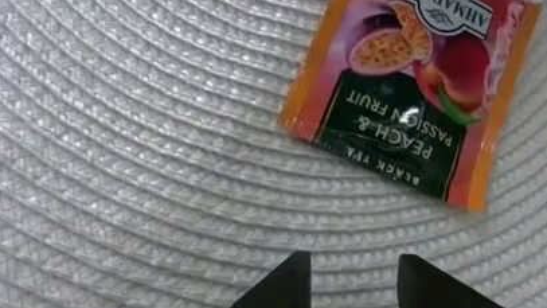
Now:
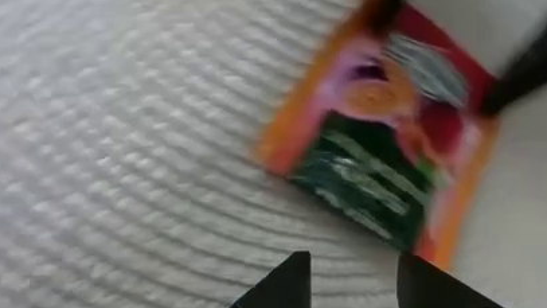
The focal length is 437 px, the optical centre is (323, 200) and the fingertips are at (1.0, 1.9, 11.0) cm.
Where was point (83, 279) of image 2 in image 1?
[144, 266]
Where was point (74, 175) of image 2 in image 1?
[120, 173]
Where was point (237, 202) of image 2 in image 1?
[272, 173]
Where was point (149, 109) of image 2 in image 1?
[177, 100]
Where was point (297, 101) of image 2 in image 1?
[313, 68]
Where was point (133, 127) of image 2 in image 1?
[165, 119]
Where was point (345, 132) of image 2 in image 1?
[363, 91]
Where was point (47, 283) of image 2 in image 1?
[113, 274]
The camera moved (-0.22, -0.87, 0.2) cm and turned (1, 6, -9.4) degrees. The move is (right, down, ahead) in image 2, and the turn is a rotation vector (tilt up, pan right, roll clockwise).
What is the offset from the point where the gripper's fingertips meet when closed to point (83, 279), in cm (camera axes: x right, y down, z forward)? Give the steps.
In image 1: (144, 266)
Lens distortion: small
Without the rotation = (144, 266) rotated by (-1, -6, 9.4) degrees = (78, 242)
Disparity in y = 242 - 279 = -37 px
Pixels from centre = 242 - 200 = 42 px
Depth = (focal length * move down - pixels from centre * move ahead) / disparity = (437 * (-0.87) - 42 * 0.2) / (-37) = (-380.19 - 8.4) / (-37) = -388.59 / (-37) = 10.5 cm
Right of the camera = (x - centre x) * depth / focal length = (83 - 323) * 10.5 / 437 = -5.8 cm
Down from the camera = (y - centre y) * depth / focal length = (279 - 200) * 10.5 / 437 = 1.9 cm
From the fingertips = (right, down, depth) - fingertips = (-5.8, 1.9, 10.5) - (1.0, 1.9, 11.0) = (-6.8, 0.0, -0.5) cm
Between the fingers? no
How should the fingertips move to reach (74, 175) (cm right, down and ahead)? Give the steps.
In image 1: (120, 173)
Lens distortion: small
Without the rotation = (120, 173) rotated by (-1, -6, 9.4) degrees = (69, 141)
Disparity in y = 141 - 175 = -34 px
Pixels from centre = 141 - 200 = -59 px
Depth = (focal length * move down - pixels from centre * move ahead) / disparity = (437 * (-0.87) - (-59) * 0.2) / (-34) = (-380.19 - (-11.8)) / (-34) = -368.39 / (-34) = 10.8 cm
Right of the camera = (x - centre x) * depth / focal length = (74 - 323) * 10.8 / 437 = -6.2 cm
Down from the camera = (y - centre y) * depth / focal length = (175 - 200) * 10.8 / 437 = -0.6 cm
From the fingertips = (right, down, depth) - fingertips = (-6.2, -0.6, 10.8) - (1.0, 1.9, 11.0) = (-7.2, -2.5, -0.2) cm
Between the fingers? no
